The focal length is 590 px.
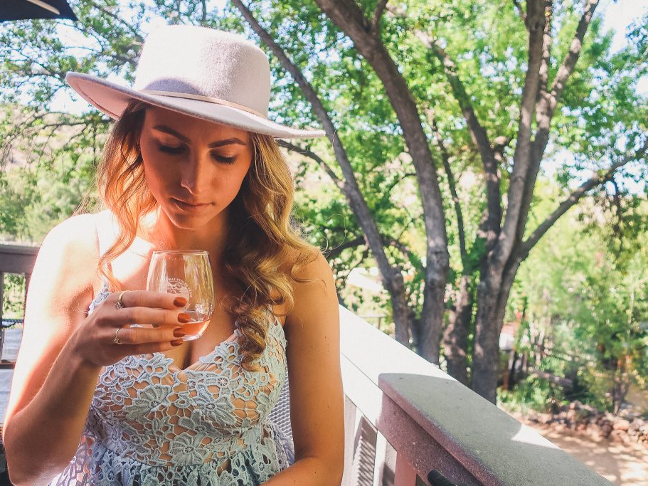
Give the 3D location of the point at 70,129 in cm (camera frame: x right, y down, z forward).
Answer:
(-344, -154, 791)

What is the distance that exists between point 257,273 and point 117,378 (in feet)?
1.41

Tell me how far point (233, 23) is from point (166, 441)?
23.7 feet

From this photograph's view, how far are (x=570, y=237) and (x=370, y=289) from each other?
437 cm

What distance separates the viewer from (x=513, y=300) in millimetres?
10977

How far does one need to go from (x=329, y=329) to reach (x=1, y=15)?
11.2ft

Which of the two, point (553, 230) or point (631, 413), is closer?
point (631, 413)

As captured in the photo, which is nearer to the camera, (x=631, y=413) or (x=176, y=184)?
(x=176, y=184)

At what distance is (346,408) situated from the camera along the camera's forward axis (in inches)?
86.6

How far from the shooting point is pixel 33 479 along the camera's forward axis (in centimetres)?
119

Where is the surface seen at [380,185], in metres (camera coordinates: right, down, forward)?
(0.82, -0.83, 8.51)

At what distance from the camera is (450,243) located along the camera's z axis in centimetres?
938

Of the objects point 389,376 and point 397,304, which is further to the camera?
point 397,304

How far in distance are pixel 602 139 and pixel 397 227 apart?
3.13m

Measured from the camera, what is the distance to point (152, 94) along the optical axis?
1243 mm

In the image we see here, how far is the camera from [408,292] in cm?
844

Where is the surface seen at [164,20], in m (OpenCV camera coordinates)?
(-2.07, -2.89, 7.58)

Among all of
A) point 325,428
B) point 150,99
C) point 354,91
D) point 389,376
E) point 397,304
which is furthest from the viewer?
point 354,91

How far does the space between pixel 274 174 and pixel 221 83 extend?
0.31 meters

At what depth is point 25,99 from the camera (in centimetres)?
755

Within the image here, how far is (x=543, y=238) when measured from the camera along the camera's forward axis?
1214 cm

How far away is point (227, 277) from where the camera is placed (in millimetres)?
1544

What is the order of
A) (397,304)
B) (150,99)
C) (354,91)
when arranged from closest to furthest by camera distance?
(150,99)
(397,304)
(354,91)
